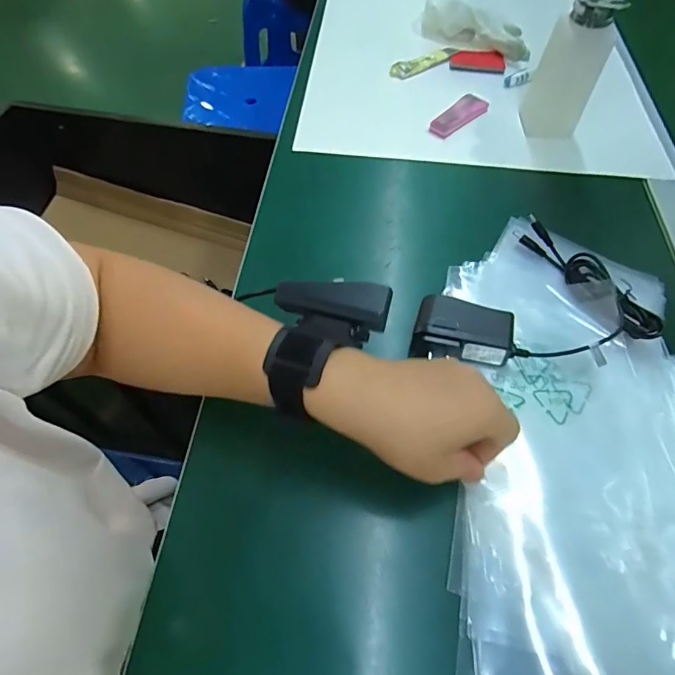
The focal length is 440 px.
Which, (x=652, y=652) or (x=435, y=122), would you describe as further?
(x=435, y=122)

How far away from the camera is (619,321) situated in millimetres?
356

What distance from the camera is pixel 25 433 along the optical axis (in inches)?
7.94

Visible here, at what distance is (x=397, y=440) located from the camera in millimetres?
242

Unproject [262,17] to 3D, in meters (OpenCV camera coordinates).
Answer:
(-0.227, -0.965, 1.339)

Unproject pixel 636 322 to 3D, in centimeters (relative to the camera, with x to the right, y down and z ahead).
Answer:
(23.6, -1.2, 35.1)

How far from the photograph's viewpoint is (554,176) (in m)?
0.479

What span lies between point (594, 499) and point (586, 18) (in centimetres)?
43.9

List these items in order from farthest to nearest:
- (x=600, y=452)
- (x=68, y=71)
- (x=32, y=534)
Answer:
(x=68, y=71)
(x=600, y=452)
(x=32, y=534)

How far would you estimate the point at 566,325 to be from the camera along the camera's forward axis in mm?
370

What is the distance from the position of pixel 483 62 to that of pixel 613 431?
1.673 ft

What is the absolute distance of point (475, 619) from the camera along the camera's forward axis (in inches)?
10.31

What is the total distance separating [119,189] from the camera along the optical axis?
762 millimetres

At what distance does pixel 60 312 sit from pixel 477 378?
215 mm

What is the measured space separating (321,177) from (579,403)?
0.337m

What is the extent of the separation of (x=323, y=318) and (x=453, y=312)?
0.125 meters

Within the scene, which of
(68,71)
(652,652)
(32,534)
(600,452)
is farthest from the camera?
(68,71)

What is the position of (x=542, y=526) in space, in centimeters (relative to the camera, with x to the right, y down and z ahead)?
(13.3, 12.3, 28.9)

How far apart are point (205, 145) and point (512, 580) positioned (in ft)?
2.239

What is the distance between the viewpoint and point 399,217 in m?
0.515

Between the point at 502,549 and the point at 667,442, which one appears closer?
the point at 502,549

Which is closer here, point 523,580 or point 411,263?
point 523,580

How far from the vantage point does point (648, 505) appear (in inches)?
11.36
